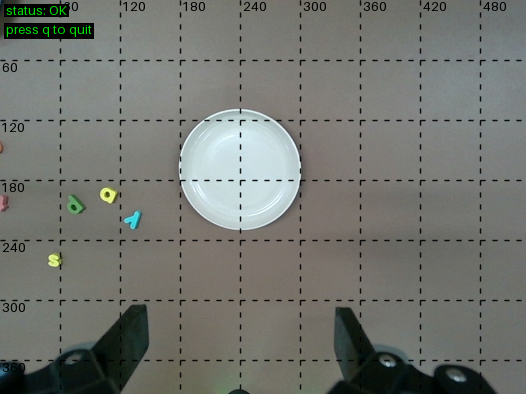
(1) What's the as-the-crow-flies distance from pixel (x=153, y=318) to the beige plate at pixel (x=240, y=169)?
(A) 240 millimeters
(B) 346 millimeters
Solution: B
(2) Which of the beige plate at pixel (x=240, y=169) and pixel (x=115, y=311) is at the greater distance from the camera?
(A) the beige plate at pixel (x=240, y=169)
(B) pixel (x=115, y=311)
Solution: B
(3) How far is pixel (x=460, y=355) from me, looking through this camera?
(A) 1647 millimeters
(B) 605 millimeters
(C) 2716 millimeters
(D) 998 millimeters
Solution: B
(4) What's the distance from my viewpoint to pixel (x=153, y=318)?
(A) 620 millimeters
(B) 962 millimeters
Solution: A
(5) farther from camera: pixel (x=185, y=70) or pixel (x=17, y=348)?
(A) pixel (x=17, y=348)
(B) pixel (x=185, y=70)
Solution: A
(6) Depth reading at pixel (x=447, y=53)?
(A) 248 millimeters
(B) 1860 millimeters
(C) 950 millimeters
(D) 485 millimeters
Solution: D
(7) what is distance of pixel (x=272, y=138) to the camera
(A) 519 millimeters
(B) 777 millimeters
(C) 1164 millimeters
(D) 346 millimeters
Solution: A
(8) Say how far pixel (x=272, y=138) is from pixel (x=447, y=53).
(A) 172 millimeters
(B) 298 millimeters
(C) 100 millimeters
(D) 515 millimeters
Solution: B
